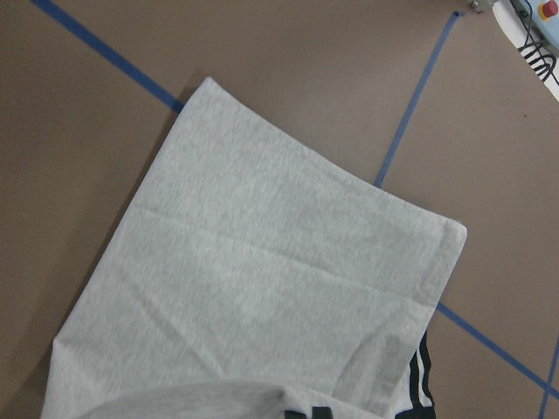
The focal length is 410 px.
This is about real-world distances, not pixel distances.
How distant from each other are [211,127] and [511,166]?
42.4 cm

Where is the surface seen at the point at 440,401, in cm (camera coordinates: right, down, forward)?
(17.5, 20.7, 44.1)

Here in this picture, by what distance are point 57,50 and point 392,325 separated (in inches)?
15.15

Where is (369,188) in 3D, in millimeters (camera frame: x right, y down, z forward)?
(92, -23, 415)

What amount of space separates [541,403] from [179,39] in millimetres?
609

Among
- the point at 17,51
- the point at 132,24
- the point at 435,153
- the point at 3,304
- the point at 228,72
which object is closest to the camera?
the point at 3,304

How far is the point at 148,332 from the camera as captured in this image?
305 millimetres

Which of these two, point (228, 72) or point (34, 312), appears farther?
point (228, 72)

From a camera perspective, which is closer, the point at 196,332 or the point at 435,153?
the point at 196,332

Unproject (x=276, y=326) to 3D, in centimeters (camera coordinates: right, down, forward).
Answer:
(-0.3, 10.0, 35.6)

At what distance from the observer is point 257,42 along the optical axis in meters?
0.392

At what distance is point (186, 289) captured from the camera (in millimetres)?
324

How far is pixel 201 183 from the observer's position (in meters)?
0.340

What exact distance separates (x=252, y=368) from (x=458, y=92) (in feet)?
1.378

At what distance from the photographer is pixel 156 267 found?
1.040ft

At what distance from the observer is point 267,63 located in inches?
15.52

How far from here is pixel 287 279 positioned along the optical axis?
0.367 metres

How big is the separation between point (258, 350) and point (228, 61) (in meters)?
0.260

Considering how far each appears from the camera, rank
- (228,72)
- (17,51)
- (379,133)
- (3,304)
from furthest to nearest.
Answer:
(379,133)
(228,72)
(17,51)
(3,304)

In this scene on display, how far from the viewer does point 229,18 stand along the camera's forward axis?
1.249 ft

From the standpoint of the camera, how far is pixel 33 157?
29.3cm

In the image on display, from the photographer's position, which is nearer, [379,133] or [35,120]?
[35,120]

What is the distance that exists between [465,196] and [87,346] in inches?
17.16
